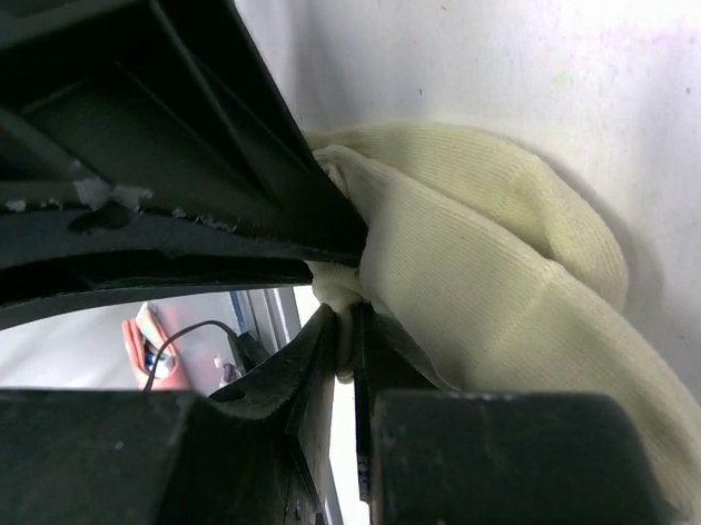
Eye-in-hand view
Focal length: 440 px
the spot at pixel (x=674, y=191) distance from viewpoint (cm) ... 7
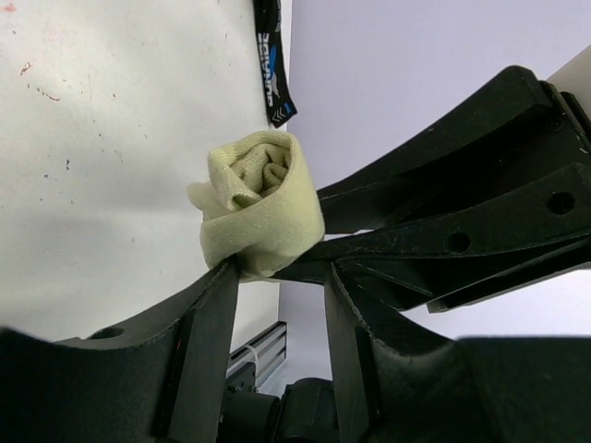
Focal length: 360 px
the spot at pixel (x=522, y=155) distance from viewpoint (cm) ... 14
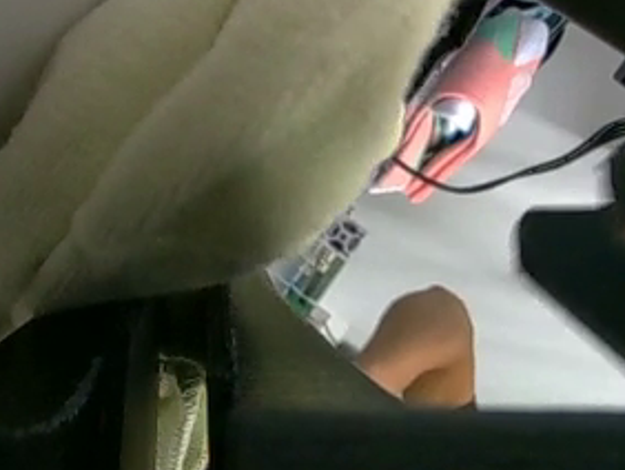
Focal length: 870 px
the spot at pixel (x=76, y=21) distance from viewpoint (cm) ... 9
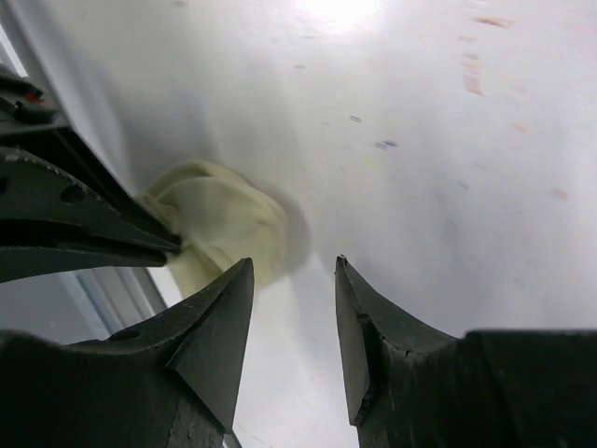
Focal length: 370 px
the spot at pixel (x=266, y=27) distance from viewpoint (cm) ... 15
